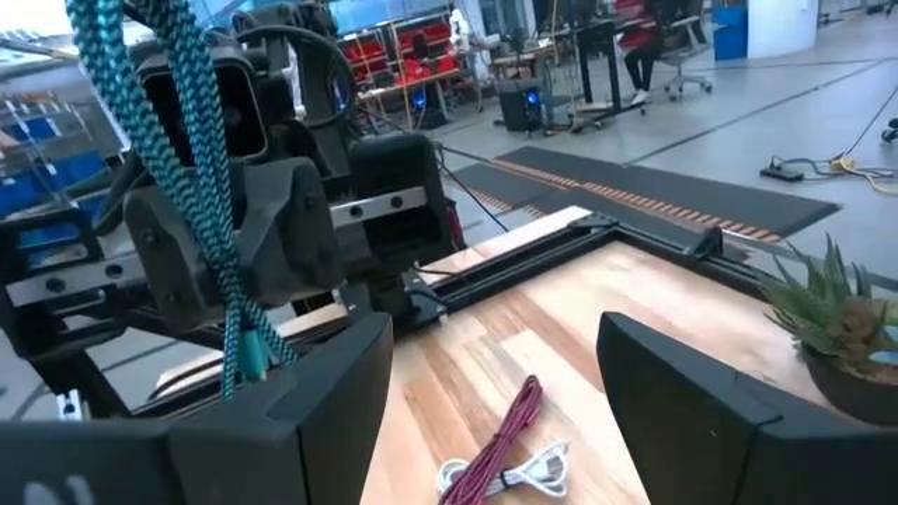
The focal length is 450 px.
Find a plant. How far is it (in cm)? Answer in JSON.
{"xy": [836, 320], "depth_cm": 34.0}
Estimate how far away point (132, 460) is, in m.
0.034
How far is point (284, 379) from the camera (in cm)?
7.0
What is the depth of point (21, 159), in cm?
429.5
